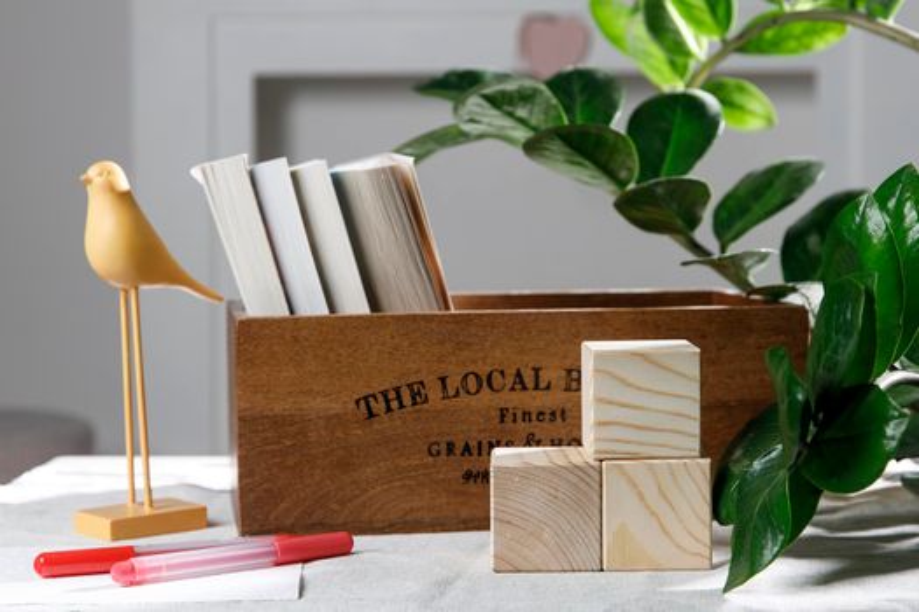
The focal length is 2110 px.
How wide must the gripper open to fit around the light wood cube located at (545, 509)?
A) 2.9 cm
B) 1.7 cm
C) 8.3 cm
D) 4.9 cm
D) 4.9 cm

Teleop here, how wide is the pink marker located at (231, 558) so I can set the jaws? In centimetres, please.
1.1 cm

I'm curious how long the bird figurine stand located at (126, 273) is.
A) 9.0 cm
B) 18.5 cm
B) 18.5 cm

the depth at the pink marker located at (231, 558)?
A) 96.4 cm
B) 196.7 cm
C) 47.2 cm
A) 96.4 cm

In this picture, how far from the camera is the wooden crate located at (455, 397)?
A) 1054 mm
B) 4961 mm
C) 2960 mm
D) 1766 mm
A) 1054 mm

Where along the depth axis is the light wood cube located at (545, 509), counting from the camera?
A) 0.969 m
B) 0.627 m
A) 0.969 m

